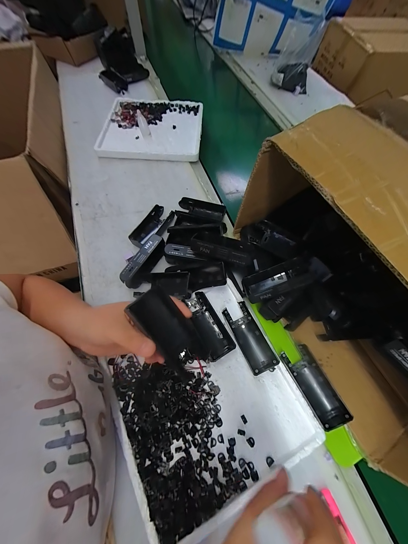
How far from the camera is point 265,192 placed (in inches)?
12.34

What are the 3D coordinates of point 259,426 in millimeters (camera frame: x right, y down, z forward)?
(80, 221, 273)

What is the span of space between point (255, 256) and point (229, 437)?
27.3 centimetres

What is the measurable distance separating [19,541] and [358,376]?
1.379 ft

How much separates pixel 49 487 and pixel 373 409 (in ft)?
1.333

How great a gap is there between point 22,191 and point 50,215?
6.3 cm

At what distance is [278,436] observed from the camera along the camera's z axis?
268mm

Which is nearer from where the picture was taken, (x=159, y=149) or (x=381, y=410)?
(x=381, y=410)

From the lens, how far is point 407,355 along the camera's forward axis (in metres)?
0.280

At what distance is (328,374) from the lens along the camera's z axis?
30.4cm

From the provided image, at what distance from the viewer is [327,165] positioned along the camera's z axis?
0.639 ft

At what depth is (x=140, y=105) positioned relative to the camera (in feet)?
1.880

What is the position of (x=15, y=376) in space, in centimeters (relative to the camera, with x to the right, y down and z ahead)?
(-17.0, 9.4, 17.1)

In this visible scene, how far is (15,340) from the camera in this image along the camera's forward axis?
19.1 cm

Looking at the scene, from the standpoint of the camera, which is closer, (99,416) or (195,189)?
(99,416)

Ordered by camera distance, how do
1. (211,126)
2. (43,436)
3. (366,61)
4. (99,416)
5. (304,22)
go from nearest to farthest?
(43,436) < (99,416) < (304,22) < (366,61) < (211,126)

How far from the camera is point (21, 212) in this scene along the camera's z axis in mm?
426

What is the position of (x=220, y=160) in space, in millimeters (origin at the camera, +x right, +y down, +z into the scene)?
(123, -845, 1445)

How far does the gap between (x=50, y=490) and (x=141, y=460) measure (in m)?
0.126

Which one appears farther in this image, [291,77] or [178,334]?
[291,77]

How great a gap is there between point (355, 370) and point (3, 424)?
444 millimetres

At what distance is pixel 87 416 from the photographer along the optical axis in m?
0.204

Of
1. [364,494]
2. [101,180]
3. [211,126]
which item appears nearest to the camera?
[364,494]
